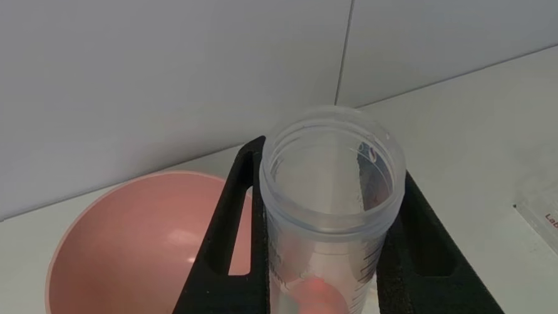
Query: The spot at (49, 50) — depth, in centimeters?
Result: 27.4 cm
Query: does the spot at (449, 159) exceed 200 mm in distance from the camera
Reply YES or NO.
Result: YES
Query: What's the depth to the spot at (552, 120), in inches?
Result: 17.8 in
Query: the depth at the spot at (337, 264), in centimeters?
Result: 9.4 cm
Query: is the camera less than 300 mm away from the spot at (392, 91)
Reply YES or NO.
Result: NO
